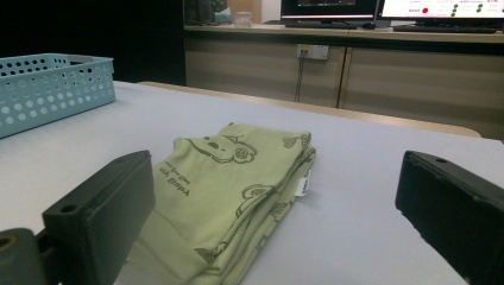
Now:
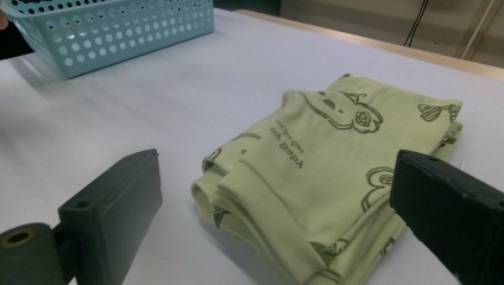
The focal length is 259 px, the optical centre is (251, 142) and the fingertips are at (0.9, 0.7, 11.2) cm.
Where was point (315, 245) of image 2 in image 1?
[198, 250]
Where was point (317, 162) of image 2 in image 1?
[202, 189]
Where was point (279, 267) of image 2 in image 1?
[168, 275]
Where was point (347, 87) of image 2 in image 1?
[230, 132]
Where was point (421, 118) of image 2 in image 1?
[284, 146]
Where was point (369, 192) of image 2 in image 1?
[242, 203]
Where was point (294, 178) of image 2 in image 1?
[181, 204]
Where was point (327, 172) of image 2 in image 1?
[210, 196]
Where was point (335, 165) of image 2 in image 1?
[217, 189]
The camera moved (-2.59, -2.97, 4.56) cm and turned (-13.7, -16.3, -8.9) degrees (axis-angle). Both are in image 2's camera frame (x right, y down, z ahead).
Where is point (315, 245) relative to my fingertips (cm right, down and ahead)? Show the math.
In image 1: (198, 250)
Lens distortion: small
With the camera's turn undone = (198, 250) rotated by (13.7, 16.3, 8.9) degrees = (263, 178)
Parallax in y = 178 - 245 = -67 px
Pixels from centre = 178 - 142 = 36 px
Depth = (focal length * move down - pixels from centre * move ahead) / parallax = (259 * (-2.97) - 36 * 4.56) / (-67) = (-769.23 - 164.16) / (-67) = -933.39 / (-67) = 13.9 cm
Right of the camera = (x - centre x) * depth / focal length = (315 - 251) * 13.9 / 259 = 3.4 cm
Down from the camera = (y - centre y) * depth / focal length = (245 - 142) * 13.9 / 259 = 5.5 cm
From the fingertips = (right, down, depth) - fingertips = (3.4, 5.5, 13.9) - (0.9, 0.7, 11.2) = (2.5, 4.8, 2.7) cm
Would closing now pinch that exact spot? no
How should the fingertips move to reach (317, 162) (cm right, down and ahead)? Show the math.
In image 1: (202, 189)
Lens distortion: small
With the camera's turn undone = (202, 189) rotated by (13.7, 16.3, 8.9) degrees = (275, 124)
Parallax in x = 275 - 317 = -42 px
Pixels from centre = 275 - 251 = 24 px
Depth = (focal length * move right - pixels from centre * move ahead) / parallax = (259 * (-2.59) - 24 * 4.56) / (-42) = (-670.81 - 109.44) / (-42) = -780.25 / (-42) = 18.6 cm
Right of the camera = (x - centre x) * depth / focal length = (317 - 251) * 18.6 / 259 = 4.7 cm
Down from the camera = (y - centre y) * depth / focal length = (162 - 142) * 18.6 / 259 = 1.4 cm
From the fingertips = (right, down, depth) - fingertips = (4.7, 1.4, 18.6) - (0.9, 0.7, 11.2) = (3.8, 0.7, 7.4) cm
Would closing now pinch that exact spot? no
